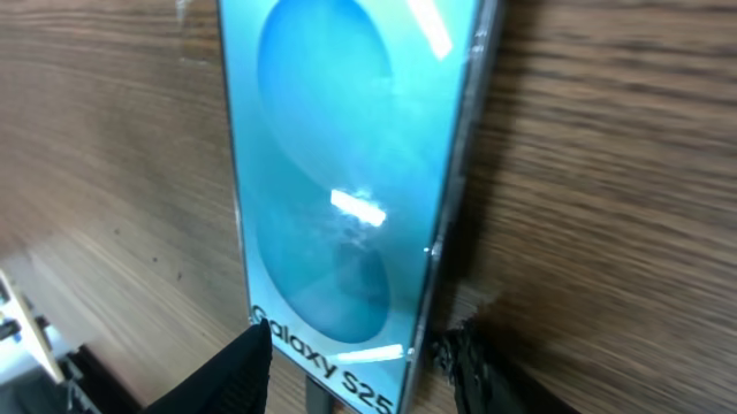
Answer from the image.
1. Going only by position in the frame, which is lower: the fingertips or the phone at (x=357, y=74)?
the fingertips
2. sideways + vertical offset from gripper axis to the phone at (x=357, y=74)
0.1 cm to the left, 6.4 cm up
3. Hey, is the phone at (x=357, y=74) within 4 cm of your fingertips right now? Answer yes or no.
no
